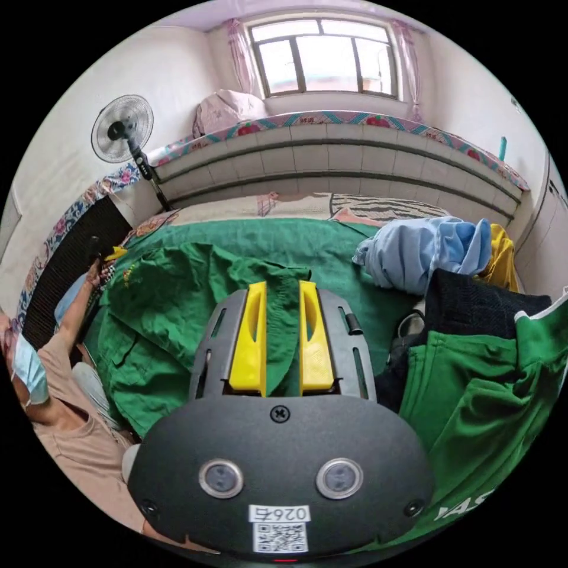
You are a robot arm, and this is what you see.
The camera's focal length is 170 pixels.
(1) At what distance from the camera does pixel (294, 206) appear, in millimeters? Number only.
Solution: 663
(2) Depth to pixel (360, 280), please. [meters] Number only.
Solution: 0.411
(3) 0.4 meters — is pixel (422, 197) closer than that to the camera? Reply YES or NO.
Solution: NO
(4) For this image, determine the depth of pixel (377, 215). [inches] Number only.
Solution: 21.8
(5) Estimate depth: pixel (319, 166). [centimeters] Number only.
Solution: 101.4
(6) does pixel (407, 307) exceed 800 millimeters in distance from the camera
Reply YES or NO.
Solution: NO
